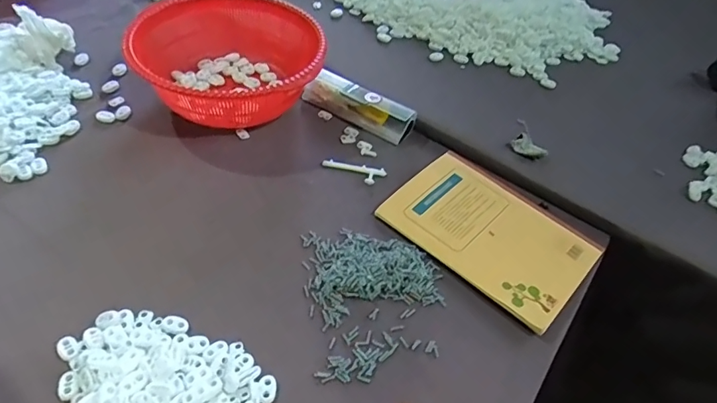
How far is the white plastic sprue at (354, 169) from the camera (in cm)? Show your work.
Edge pixels: (321, 163), (386, 175)
True span ≈ 7.9 cm
Span in pixels = √((386 − 321)² + (175 − 163)²) = 66 px
Focal length ≈ 490 px
Distance from the camera = focal length × true span / span in pixels = 490 × 7.9 / 66 = 58.7 cm
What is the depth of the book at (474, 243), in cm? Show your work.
Edge pixels: (411, 177), (572, 295)
True span ≈ 21.5 cm
Span in pixels = √((572 − 411)² + (295 − 177)²) = 200 px
Distance from the camera = focal length × true span / span in pixels = 490 × 21.5 / 200 = 52.7 cm
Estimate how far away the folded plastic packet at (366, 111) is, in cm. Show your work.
Edge pixels: (311, 82), (410, 131)
True span ≈ 14.5 cm
Span in pixels = √((410 − 311)² + (131 − 82)²) = 110 px
Distance from the camera = focal length × true span / span in pixels = 490 × 14.5 / 110 = 64.6 cm
